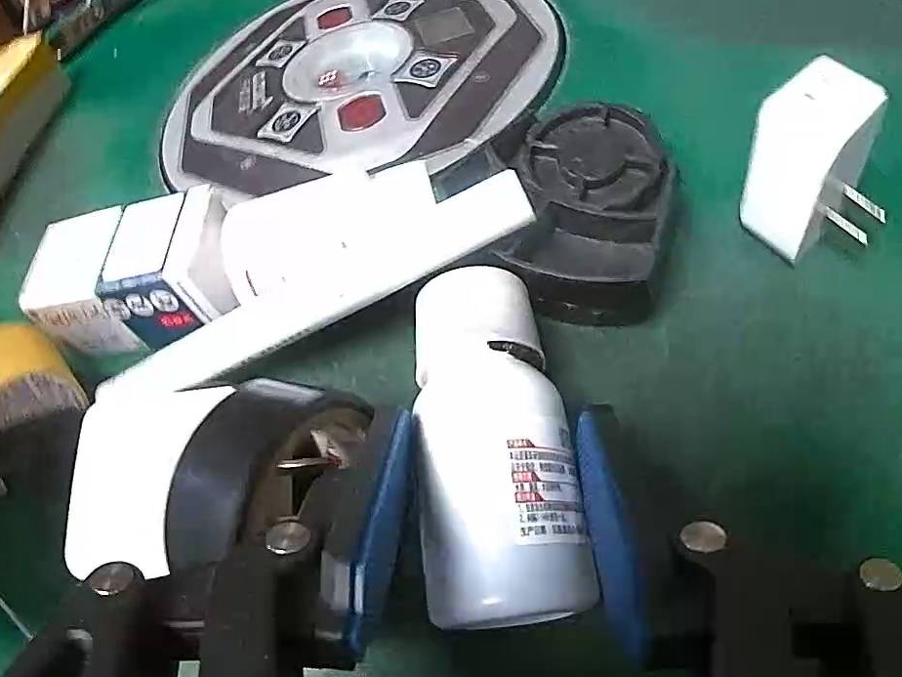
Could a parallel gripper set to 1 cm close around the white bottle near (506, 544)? No
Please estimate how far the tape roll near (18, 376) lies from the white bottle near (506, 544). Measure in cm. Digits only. 15.1
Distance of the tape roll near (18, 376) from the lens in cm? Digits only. 13.4
